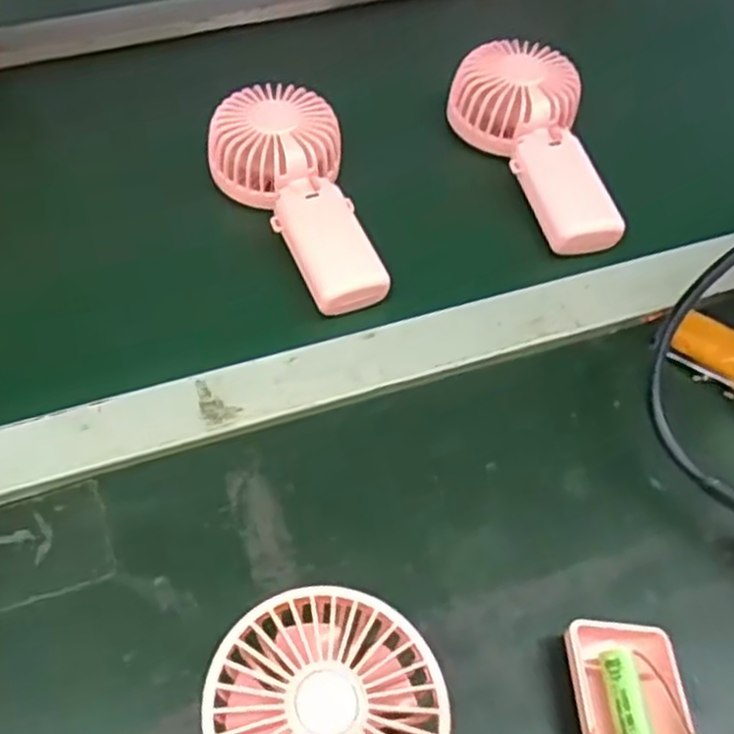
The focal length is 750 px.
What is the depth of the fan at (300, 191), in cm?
47.6
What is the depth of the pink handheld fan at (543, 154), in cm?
50.7
